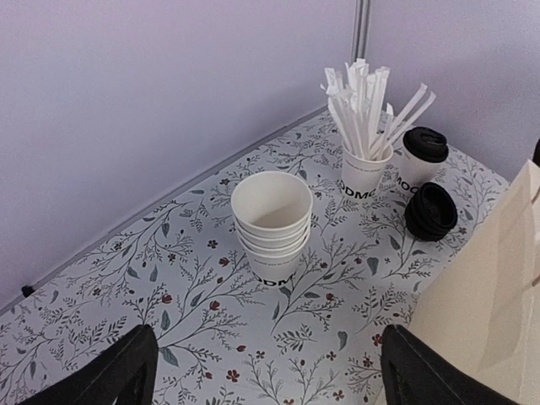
How much left-right adjustment before the fingers are lined up with the cup seen at column 360, row 173, in inches? No need to be exact. 6 inches to the right.
How far ahead of the fingertips is the cup seen at column 360, row 173, measured along the gripper's pointing direction, in inches? No need to be exact. Approx. 14 inches.
